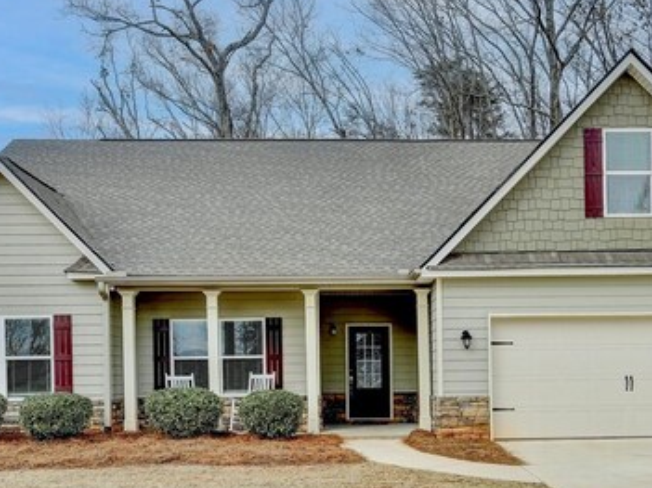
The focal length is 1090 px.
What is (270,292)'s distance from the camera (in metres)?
19.3

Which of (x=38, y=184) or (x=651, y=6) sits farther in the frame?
(x=651, y=6)

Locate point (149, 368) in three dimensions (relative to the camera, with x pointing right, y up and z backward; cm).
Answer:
(-309, -218, -1920)

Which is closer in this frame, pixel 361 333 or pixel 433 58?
pixel 361 333

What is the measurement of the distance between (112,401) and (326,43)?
2310cm

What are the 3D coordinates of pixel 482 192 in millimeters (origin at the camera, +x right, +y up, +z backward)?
(3026, 1009, -21046)

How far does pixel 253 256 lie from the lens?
18913 mm

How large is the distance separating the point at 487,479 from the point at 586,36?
78.1 feet

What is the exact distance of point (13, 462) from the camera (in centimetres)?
1515

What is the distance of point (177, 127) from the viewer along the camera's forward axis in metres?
40.1

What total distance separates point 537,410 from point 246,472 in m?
5.35

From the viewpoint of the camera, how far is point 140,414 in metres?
18.7

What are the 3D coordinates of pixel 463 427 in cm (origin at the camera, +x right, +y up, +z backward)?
(215, -288, -1702)

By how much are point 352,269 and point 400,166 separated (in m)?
4.81

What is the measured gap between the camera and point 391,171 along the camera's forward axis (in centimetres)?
2230

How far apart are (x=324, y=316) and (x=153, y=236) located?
3488mm

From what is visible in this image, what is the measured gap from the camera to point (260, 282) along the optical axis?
18363 millimetres

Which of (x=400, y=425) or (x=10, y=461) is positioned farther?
(x=400, y=425)

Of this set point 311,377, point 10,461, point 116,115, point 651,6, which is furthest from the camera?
point 116,115

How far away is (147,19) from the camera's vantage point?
3718cm

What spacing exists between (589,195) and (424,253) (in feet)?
10.2

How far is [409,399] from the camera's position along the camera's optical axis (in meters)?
20.3

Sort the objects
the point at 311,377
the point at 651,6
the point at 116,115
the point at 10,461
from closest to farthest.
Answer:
the point at 10,461 → the point at 311,377 → the point at 651,6 → the point at 116,115
